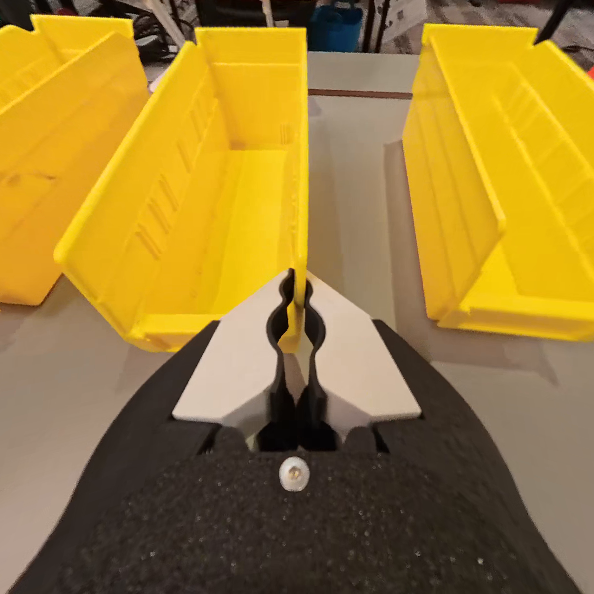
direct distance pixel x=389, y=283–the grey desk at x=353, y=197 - 11 cm
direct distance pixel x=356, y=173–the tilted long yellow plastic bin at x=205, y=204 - 17 cm
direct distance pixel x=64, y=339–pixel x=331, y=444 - 21 cm
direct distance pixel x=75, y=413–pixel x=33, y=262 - 12 cm
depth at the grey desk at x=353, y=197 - 28 cm
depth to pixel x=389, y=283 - 22 cm
